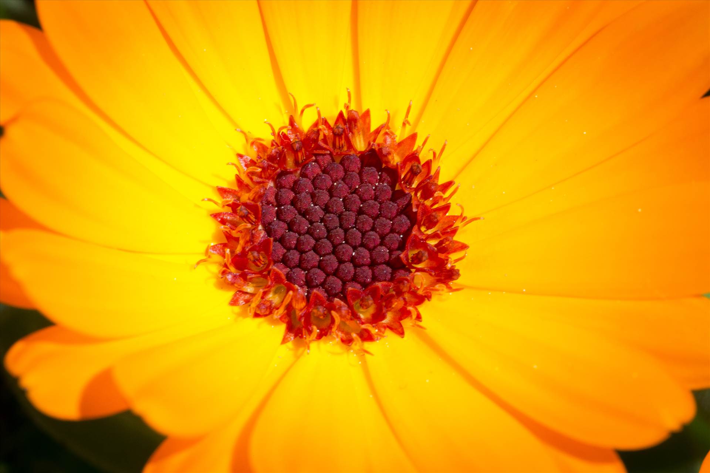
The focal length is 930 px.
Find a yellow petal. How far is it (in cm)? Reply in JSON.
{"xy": [559, 368], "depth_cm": 5.9}
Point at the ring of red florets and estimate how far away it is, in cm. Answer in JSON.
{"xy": [337, 297], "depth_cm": 6.6}
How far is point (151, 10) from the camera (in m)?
0.061
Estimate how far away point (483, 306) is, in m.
0.064
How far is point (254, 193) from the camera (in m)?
0.067
